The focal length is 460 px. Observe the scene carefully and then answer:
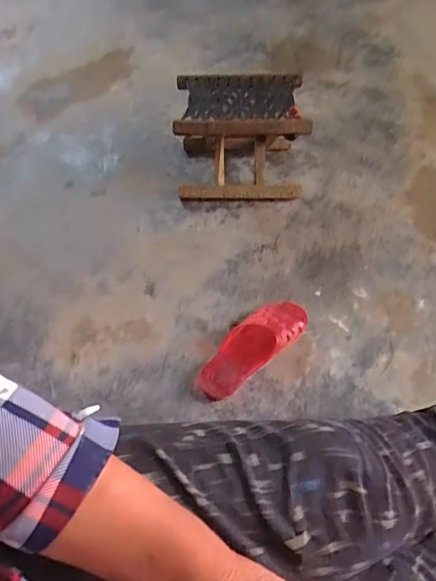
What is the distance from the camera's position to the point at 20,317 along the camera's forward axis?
90.5 cm

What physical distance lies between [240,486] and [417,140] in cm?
107.4

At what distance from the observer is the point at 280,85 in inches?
38.50

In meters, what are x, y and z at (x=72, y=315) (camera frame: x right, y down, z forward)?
(-0.270, 0.046, 0.861)

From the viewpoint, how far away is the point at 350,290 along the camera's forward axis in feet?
2.953

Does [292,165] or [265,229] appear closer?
[265,229]

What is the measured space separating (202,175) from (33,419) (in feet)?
2.933

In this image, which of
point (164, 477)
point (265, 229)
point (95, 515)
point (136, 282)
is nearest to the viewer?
point (95, 515)

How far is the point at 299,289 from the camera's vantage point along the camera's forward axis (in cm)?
90.7

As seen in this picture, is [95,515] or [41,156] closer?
[95,515]

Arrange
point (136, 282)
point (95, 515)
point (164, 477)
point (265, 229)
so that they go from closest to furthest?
1. point (95, 515)
2. point (164, 477)
3. point (136, 282)
4. point (265, 229)

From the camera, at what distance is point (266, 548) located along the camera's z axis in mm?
342

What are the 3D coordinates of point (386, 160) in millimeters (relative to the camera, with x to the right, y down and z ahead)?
(410, -317, 1130)

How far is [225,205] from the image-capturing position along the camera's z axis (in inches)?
41.26

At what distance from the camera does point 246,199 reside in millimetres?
1052

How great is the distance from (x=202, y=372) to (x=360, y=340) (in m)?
0.293

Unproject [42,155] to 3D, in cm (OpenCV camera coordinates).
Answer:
(-48.3, -37.2, 128.0)

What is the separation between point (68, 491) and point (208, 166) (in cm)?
93.5

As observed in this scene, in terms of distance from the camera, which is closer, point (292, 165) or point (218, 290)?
point (218, 290)

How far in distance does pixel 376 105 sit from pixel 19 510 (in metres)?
1.303

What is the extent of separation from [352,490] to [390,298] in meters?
0.592

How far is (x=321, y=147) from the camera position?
46.35 inches

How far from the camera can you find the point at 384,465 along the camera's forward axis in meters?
0.388
